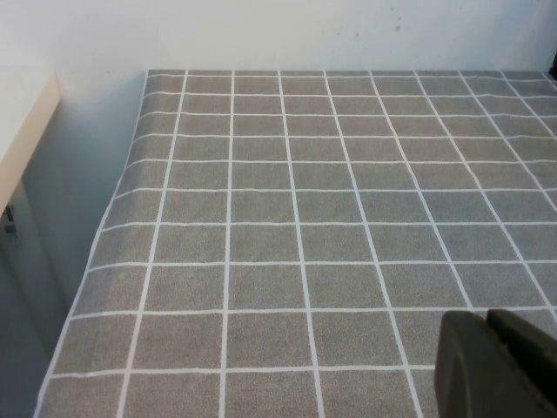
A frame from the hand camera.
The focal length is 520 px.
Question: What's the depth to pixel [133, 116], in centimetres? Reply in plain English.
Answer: The distance from the camera to pixel [133, 116] is 60.5 centimetres.

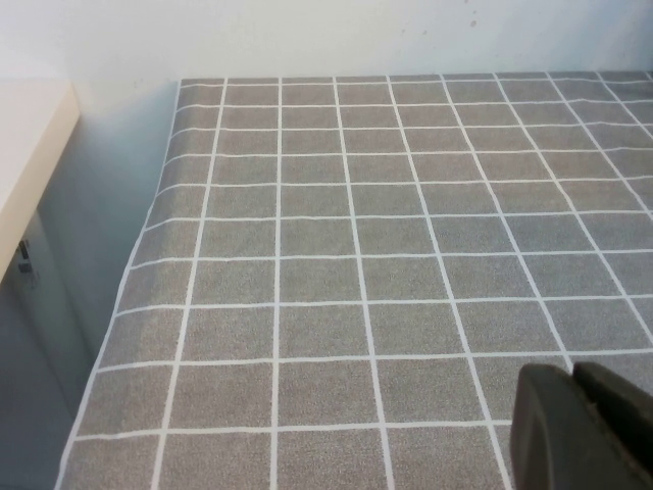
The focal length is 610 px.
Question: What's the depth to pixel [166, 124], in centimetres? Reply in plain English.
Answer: The distance from the camera to pixel [166, 124] is 60.1 centimetres.

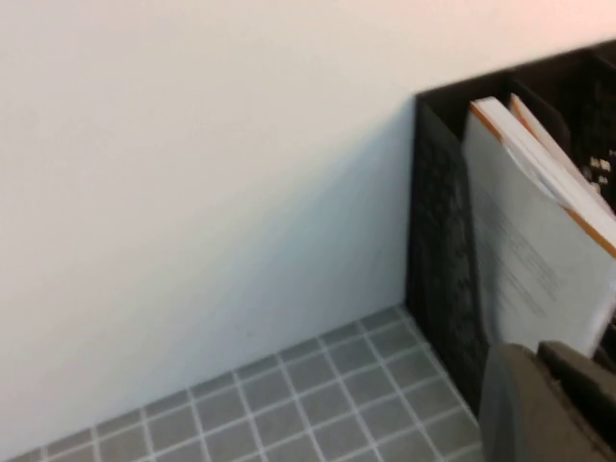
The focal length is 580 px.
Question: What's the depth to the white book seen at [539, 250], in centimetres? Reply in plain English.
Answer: The distance from the camera to the white book seen at [539, 250] is 41.2 centimetres.

